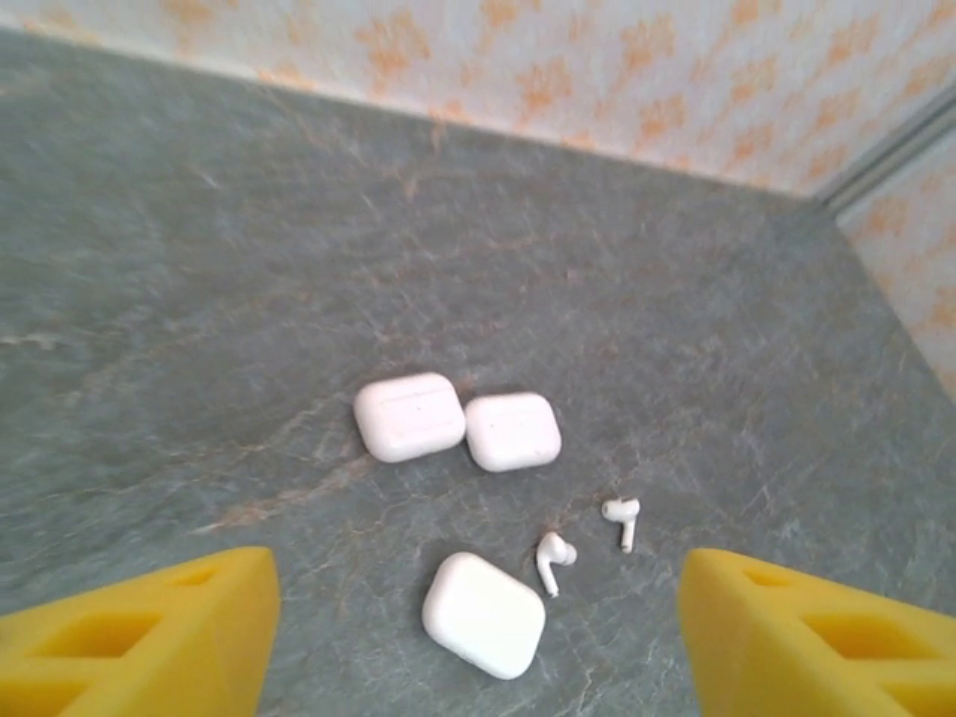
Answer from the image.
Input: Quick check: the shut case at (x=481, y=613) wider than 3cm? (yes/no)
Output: yes
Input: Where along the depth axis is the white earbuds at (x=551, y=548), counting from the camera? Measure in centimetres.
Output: 31.9cm
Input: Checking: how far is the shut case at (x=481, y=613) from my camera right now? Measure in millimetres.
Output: 277mm
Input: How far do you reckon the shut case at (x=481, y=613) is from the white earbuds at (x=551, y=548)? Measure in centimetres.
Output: 6.0cm
